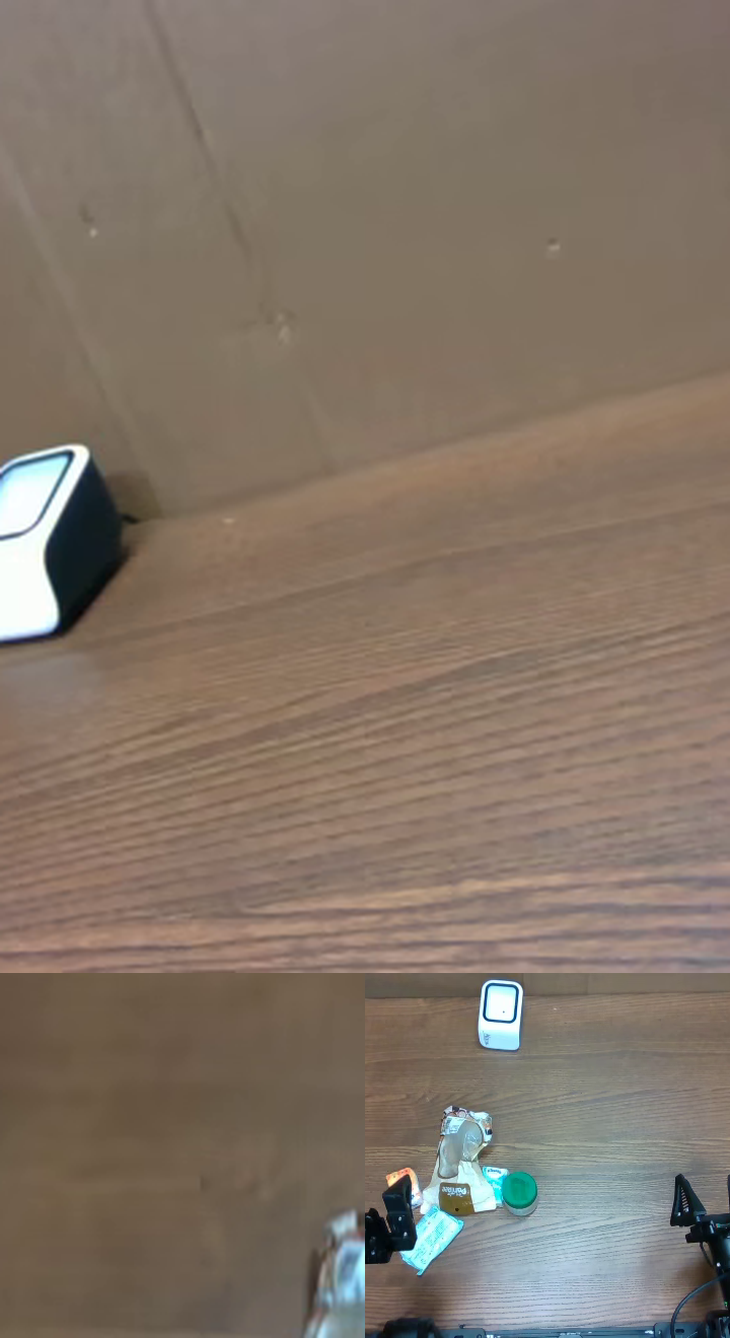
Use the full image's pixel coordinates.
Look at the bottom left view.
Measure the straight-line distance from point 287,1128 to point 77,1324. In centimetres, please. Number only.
20.4
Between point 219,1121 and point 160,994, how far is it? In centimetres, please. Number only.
14.0
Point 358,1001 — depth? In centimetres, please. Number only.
67.9
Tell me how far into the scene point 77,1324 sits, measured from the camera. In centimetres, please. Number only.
53.1
